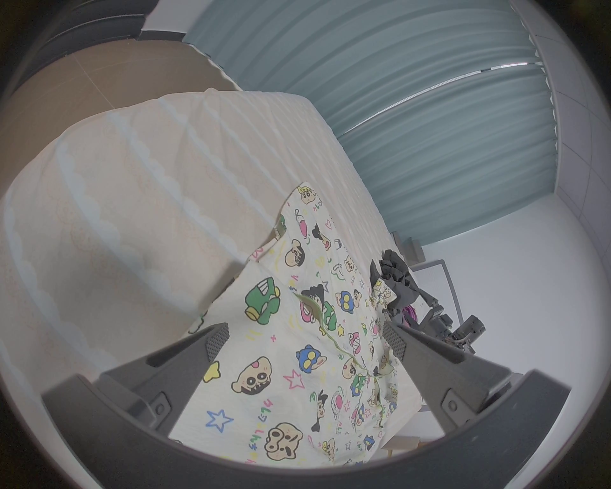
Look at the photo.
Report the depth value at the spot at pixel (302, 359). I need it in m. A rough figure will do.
0.19 m

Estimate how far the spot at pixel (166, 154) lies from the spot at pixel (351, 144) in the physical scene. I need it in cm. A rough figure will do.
139 cm

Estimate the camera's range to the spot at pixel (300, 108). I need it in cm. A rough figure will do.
60 cm

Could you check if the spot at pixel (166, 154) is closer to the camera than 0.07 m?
no

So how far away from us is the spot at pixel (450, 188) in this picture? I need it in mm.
1237 mm

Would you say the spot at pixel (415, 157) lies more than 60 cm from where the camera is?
yes

